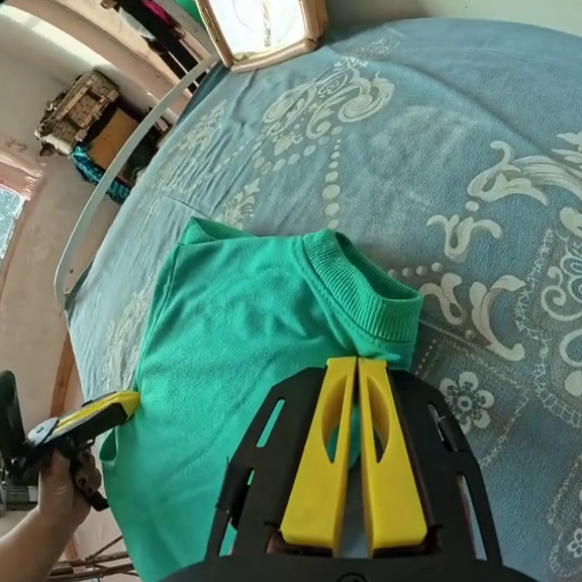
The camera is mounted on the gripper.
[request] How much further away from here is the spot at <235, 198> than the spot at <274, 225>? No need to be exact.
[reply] Approximately 3 inches.
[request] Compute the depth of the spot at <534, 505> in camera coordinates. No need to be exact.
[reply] Approximately 4 inches.
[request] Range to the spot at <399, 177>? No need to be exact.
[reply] Approximately 10 inches.
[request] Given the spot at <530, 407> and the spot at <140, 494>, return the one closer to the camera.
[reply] The spot at <530, 407>.
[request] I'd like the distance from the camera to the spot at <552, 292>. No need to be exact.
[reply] Approximately 5 inches.
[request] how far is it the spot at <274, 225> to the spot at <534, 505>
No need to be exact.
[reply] Approximately 14 inches.
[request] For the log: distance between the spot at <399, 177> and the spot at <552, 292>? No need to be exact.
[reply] Approximately 7 inches.
